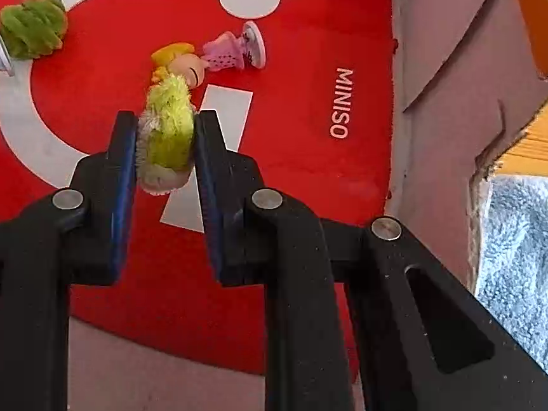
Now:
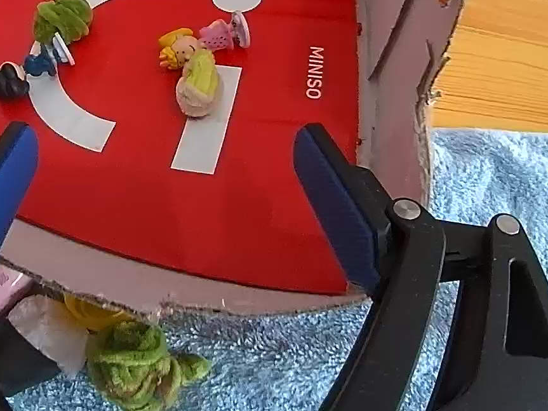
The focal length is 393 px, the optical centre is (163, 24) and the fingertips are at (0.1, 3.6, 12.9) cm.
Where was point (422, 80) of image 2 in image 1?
[484, 152]
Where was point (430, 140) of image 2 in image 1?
[482, 220]
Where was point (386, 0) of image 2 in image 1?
[433, 19]
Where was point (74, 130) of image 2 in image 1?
[46, 164]
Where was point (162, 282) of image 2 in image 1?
[144, 371]
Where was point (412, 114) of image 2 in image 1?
[463, 185]
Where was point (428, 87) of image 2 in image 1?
[492, 162]
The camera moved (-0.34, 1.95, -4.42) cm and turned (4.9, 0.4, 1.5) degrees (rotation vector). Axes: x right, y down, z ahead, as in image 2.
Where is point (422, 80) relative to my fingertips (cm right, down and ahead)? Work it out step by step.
Same point in image 1: (484, 152)
Lens distortion: too large to triangulate
Depth: about 12.1 cm
Right of the camera: about 9.6 cm
Down from the camera: about 2.1 cm
From the fingertips = (right, down, depth) - fingertips = (9.6, 2.1, 12.1) - (0.1, 3.6, 12.9) = (9.5, -1.5, -0.8) cm
Between the fingers? no
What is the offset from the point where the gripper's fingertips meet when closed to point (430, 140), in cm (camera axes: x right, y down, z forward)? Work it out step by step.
Same point in image 1: (482, 220)
Lens distortion: too large to triangulate
Depth: about 11.1 cm
Right of the camera: about 9.5 cm
Down from the camera: about 4.1 cm
From the fingertips = (right, down, depth) - fingertips = (9.5, 4.1, 11.1) - (0.1, 3.6, 12.9) = (9.4, 0.5, -1.8) cm
Between the fingers? no
